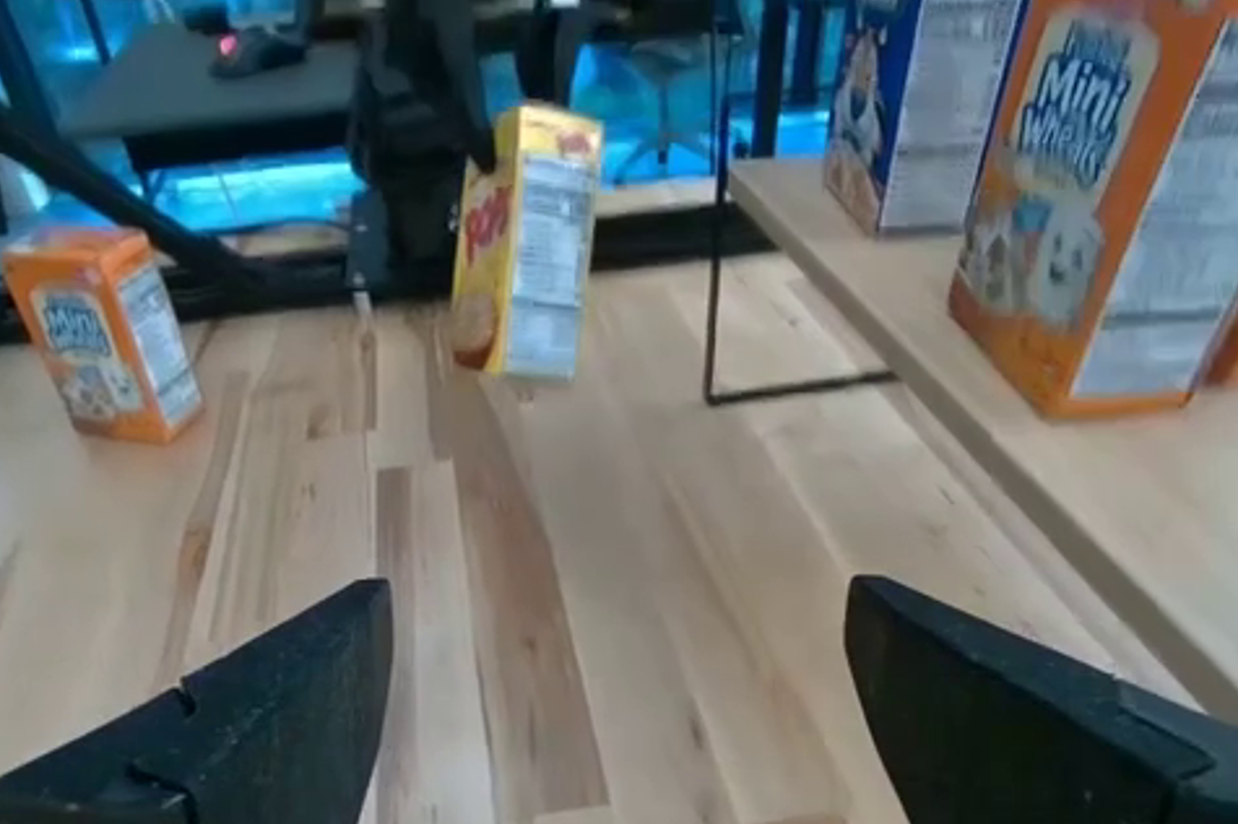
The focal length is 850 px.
Query: Next: overall length of the orange box at (84, 282).
Result: 0.128 m
Query: Which one is closer to the lens, the blue cereal box at (929, 45) or the orange box at (84, 282), in this image?
Result: The blue cereal box
Query: I'm curious how wide the orange box at (84, 282) is.
Result: 0.082 m
Query: Using depth, how far is the orange box at (84, 282) from the blue cereal box at (929, 45)?
Result: 0.426 m
